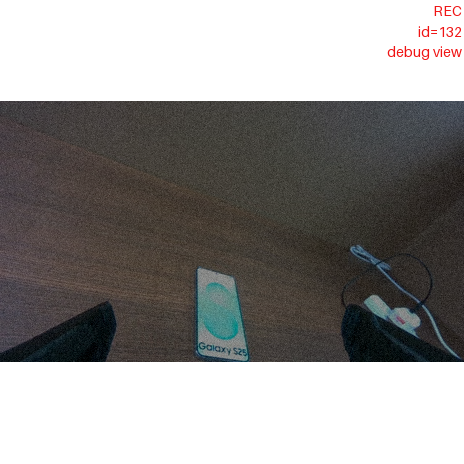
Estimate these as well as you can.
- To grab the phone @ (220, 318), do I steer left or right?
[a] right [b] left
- [b] left
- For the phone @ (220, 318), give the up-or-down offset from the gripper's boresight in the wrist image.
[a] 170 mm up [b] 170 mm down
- [b] 170 mm down
